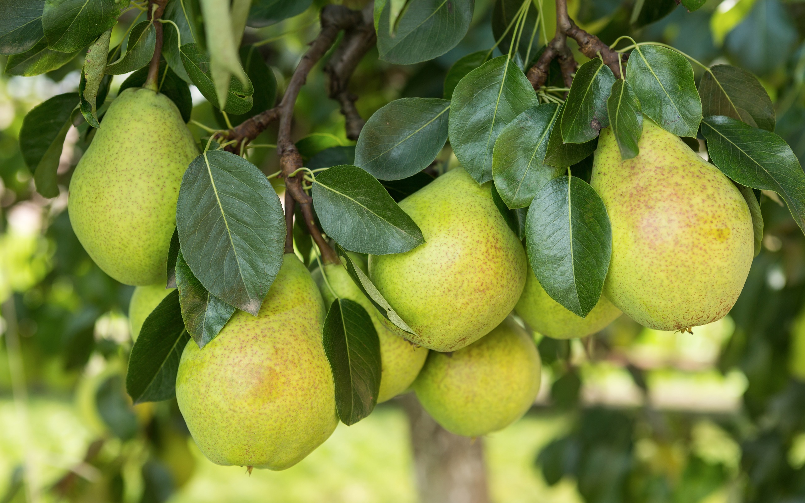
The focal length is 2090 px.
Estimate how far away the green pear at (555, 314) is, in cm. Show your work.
Edge pixels: (527, 274), (622, 313)
Real size ~ 4.9 cm
Apparent size = sqrt((622 - 527)**2 + (313 - 274)**2) = 103 px
Distance from the camera = focal length * real size / apparent size = 2090 * 4.9 / 103 = 99.4 cm
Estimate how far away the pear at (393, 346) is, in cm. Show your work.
Edge pixels: (333, 263), (402, 392)
Real size ~ 7.0 cm
Apparent size = sqrt((402 - 333)**2 + (392 - 263)**2) = 146 px
Distance from the camera = focal length * real size / apparent size = 2090 * 7.0 / 146 = 100.2 cm
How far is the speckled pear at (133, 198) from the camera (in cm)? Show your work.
Edge pixels: (157, 92), (108, 275)
Real size ~ 8.9 cm
Apparent size = sqrt((157 - 108)**2 + (275 - 92)**2) = 189 px
Distance from the camera = focal length * real size / apparent size = 2090 * 8.9 / 189 = 98.4 cm
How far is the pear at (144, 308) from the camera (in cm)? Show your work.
Edge pixels: (174, 288), (133, 341)
Real size ~ 3.3 cm
Apparent size = sqrt((174 - 133)**2 + (341 - 288)**2) = 67 px
Distance from the camera = focal length * real size / apparent size = 2090 * 3.3 / 67 = 102.9 cm
